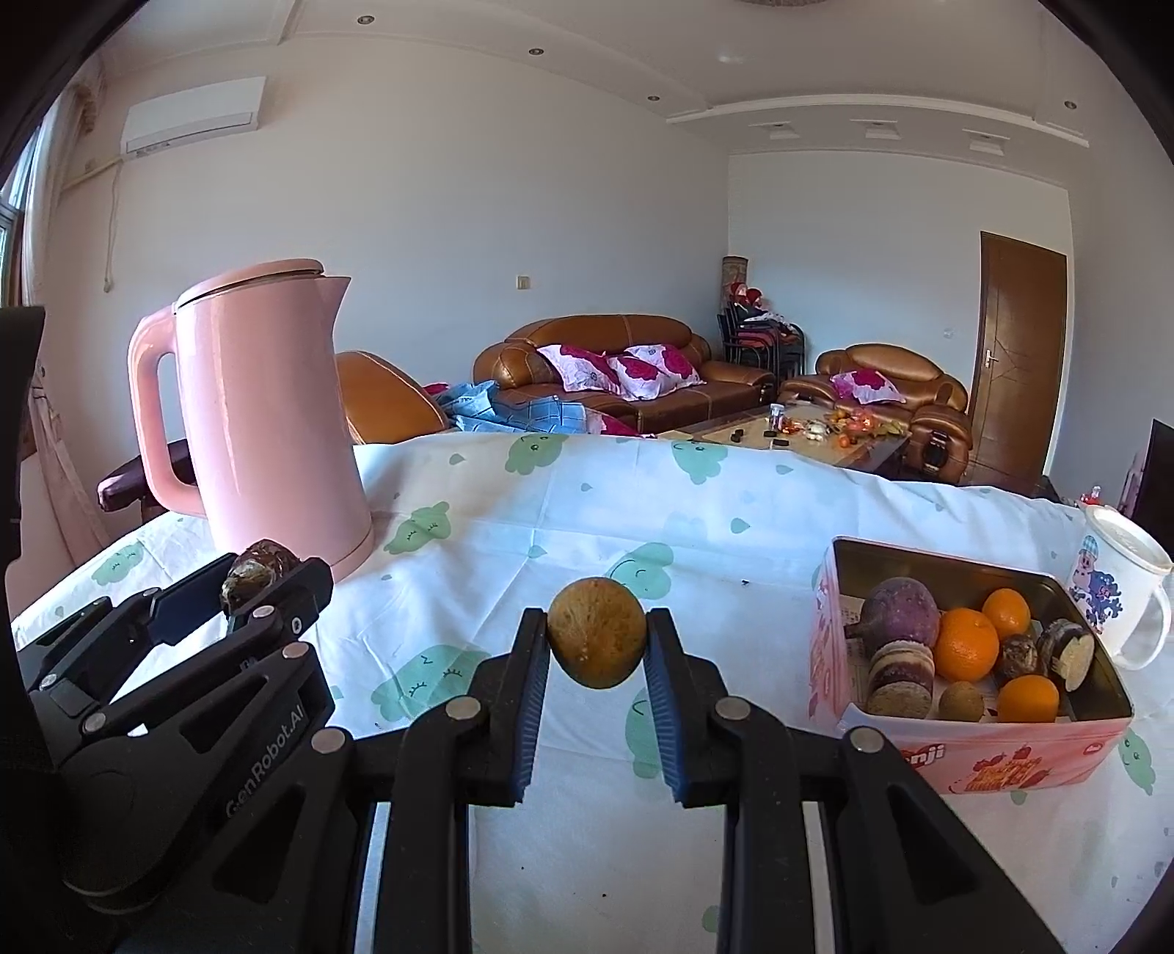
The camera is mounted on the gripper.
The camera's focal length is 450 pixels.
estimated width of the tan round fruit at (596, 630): 1.0 in.
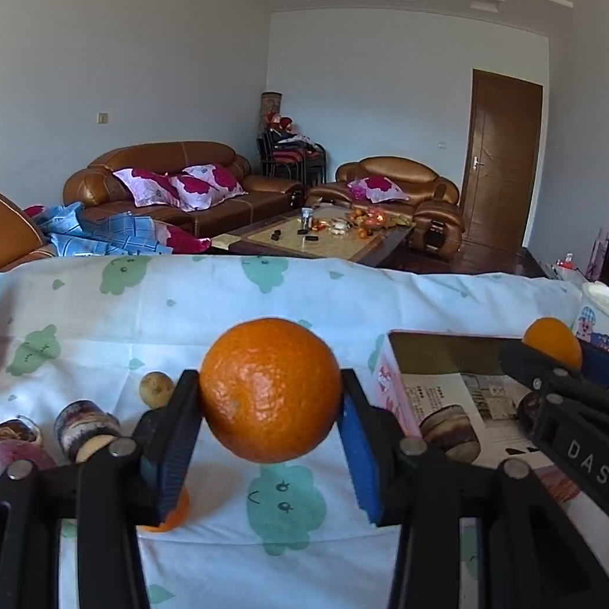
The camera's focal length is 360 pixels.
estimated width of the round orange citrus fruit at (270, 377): 1.7 in.
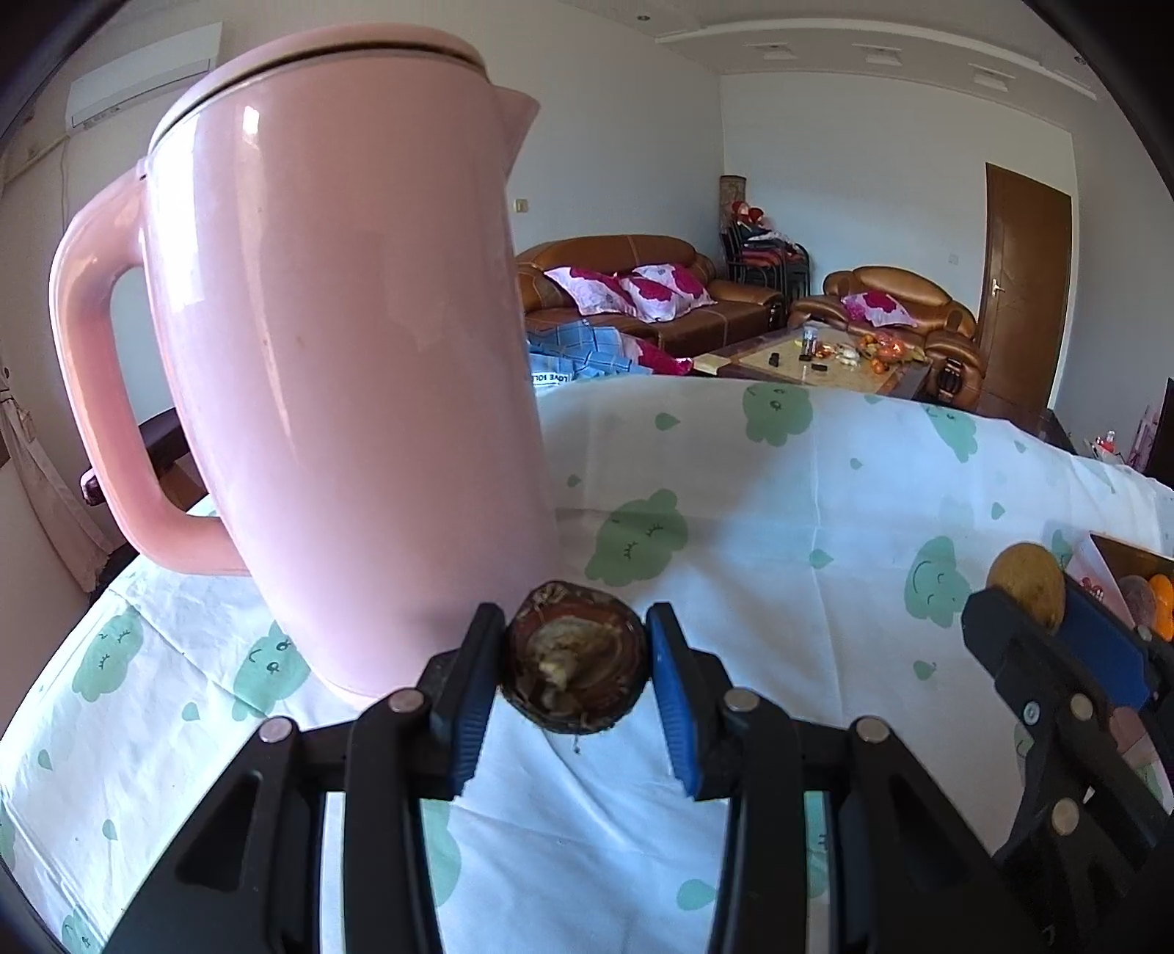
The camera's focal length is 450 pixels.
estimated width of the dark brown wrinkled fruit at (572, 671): 1.4 in.
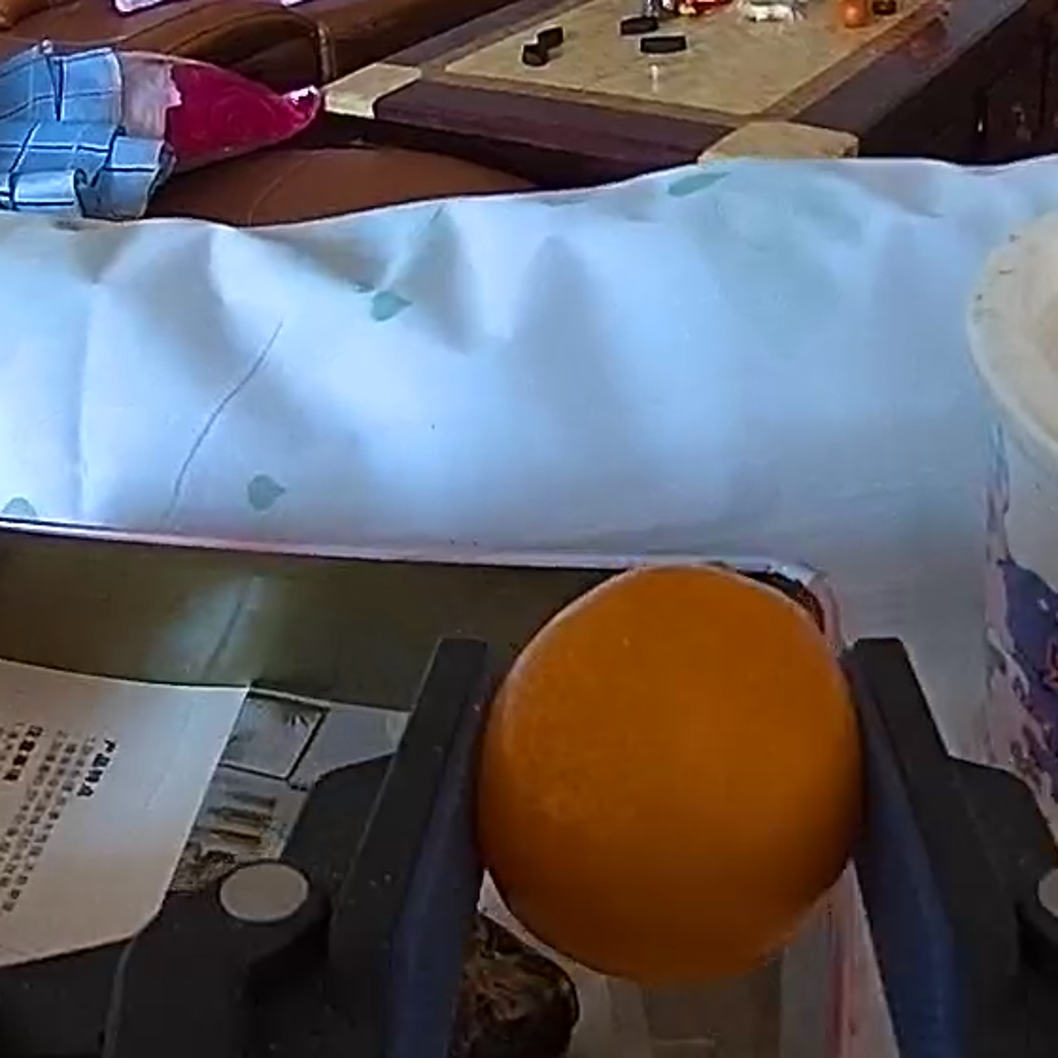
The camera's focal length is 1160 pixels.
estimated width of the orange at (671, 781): 1.4 in.
